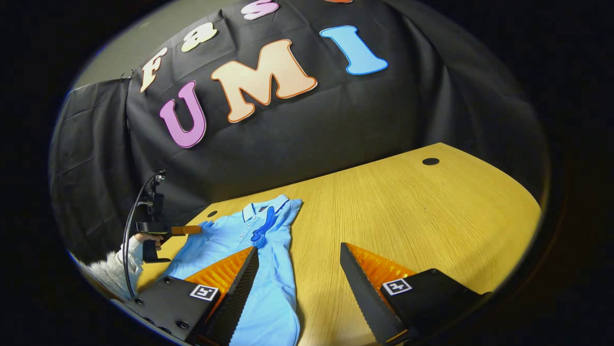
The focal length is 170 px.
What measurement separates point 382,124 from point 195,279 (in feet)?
2.095

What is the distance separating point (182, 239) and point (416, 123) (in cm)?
97.1

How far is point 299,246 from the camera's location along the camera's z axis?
0.943ft

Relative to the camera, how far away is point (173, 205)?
71.9cm

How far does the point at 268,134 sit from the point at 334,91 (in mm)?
294

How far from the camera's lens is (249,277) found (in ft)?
0.322

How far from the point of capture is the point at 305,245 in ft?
0.944

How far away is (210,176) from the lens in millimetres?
672

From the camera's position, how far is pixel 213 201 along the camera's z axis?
73.1 centimetres

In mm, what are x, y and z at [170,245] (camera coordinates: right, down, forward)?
(-478, 289, 389)

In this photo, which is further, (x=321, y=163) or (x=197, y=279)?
(x=321, y=163)

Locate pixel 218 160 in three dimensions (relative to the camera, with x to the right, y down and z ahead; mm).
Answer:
(-375, -60, 644)

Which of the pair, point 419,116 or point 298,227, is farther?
point 419,116

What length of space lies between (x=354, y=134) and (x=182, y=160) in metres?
0.773

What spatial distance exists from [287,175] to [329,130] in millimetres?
251

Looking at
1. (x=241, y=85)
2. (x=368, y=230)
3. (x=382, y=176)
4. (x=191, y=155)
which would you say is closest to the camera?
(x=368, y=230)

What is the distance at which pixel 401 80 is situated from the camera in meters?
0.456

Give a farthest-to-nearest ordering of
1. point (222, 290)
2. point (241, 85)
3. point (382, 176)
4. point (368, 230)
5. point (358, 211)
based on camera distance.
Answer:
1. point (241, 85)
2. point (382, 176)
3. point (358, 211)
4. point (368, 230)
5. point (222, 290)

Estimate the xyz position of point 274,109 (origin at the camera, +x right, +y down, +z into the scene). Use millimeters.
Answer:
(-112, -258, 553)

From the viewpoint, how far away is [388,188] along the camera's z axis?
0.385 meters

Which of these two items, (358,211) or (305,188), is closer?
(358,211)

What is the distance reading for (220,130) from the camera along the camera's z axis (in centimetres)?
59.3

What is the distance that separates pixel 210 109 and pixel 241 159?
0.279m
